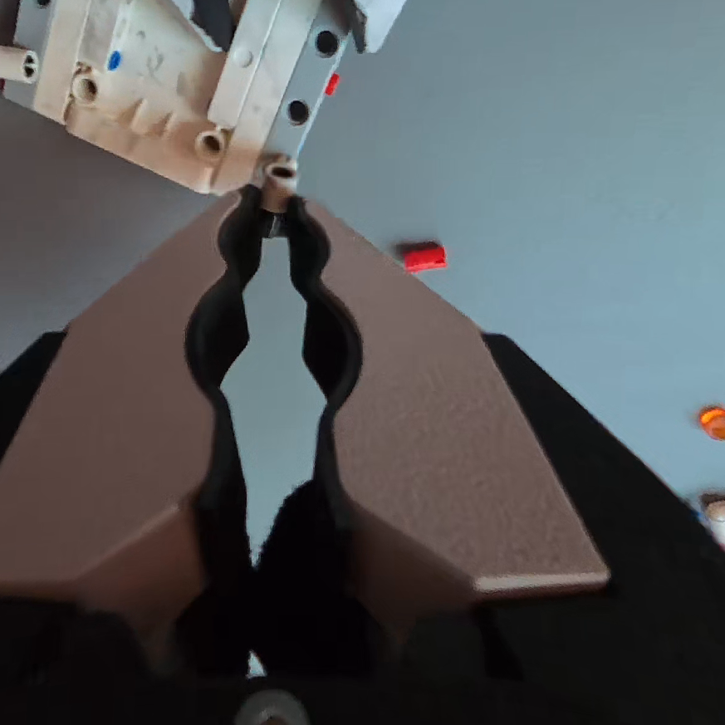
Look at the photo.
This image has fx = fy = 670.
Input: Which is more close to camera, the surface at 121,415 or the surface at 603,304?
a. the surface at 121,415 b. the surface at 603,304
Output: a
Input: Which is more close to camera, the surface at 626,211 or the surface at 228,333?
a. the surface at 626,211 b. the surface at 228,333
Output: b
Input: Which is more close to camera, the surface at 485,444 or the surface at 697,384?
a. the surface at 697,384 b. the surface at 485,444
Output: b
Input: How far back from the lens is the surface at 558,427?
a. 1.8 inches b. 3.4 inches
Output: b
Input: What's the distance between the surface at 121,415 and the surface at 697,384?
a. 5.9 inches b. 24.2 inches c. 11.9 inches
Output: a
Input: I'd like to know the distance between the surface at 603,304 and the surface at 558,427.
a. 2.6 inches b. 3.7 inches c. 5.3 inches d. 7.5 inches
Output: b
